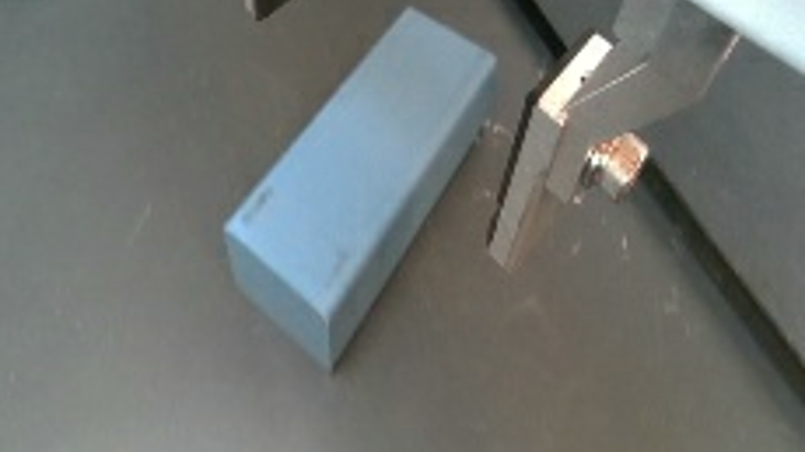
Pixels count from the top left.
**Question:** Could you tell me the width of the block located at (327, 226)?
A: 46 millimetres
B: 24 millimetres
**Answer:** A

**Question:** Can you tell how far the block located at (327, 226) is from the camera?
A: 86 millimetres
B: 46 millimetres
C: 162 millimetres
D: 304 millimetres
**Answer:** C

